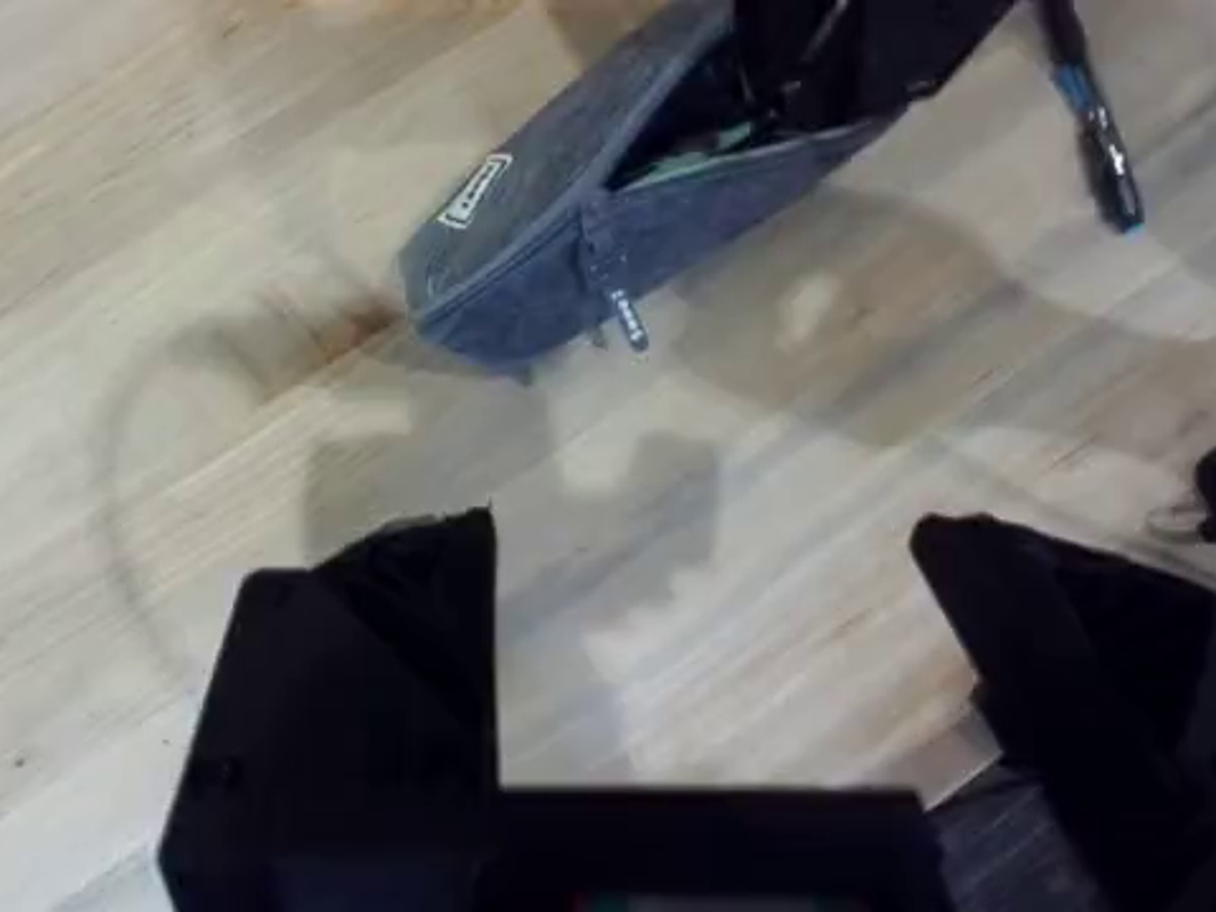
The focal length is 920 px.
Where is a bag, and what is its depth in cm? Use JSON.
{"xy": [713, 117], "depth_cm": 37.6}
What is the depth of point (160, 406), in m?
0.413
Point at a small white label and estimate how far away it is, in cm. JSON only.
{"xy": [459, 214], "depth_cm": 38.7}
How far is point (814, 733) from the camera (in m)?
0.469
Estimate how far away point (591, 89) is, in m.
0.368
